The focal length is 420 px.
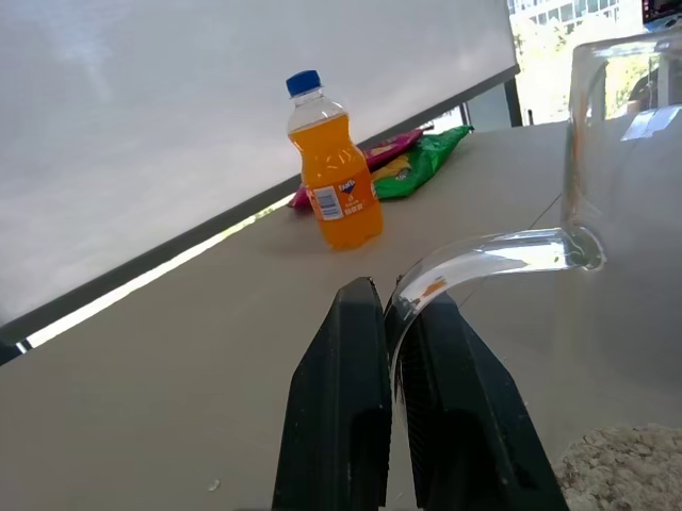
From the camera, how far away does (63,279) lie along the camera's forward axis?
57.4cm

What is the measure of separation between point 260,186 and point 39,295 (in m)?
0.368

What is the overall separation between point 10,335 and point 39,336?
3.4cm

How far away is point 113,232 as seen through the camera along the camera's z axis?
0.607 meters

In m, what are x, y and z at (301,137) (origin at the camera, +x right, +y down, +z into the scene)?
(-0.036, -0.106, 0.371)

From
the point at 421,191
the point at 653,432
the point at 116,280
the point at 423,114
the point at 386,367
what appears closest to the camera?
the point at 386,367

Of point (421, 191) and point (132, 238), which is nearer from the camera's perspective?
point (421, 191)

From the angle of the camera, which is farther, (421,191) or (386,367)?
(421,191)

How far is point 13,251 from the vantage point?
0.536 metres

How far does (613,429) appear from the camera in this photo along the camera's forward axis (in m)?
0.150

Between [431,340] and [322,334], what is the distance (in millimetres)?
19

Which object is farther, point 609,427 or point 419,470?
point 609,427

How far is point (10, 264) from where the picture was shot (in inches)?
21.10

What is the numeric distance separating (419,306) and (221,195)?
26.42 inches

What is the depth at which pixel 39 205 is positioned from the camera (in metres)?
0.547

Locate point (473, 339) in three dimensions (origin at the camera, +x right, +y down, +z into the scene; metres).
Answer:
(0.023, 0.014, 0.072)

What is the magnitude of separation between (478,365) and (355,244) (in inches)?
13.31

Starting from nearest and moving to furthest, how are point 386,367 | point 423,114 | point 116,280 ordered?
1. point 386,367
2. point 116,280
3. point 423,114

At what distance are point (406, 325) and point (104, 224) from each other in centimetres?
63.3

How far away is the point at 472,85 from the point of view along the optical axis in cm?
108.2

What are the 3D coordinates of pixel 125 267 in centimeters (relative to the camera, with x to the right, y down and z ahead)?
(-32.1, 1.4, 61.9)

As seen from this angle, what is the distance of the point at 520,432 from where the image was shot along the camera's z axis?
0.193ft

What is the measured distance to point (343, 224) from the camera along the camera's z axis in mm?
392
